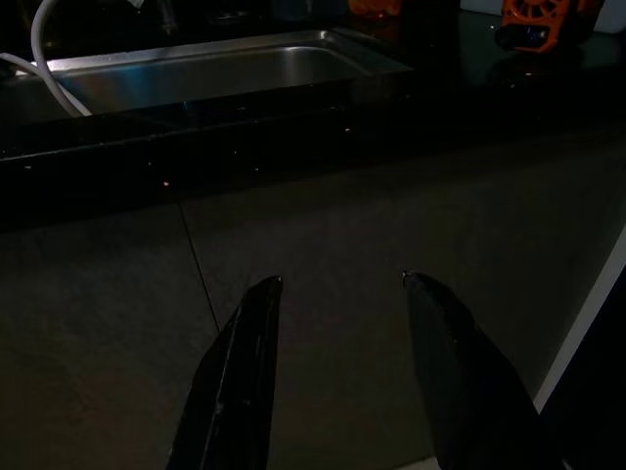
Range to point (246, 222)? roughly 14.4 inches
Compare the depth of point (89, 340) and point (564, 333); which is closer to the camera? point (89, 340)
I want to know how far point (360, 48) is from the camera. roughly 22.3 inches
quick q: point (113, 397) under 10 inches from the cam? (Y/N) N
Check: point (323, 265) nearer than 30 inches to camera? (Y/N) Y
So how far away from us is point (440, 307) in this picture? roughly 3.5 inches
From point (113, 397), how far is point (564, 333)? roughly 26.1 inches
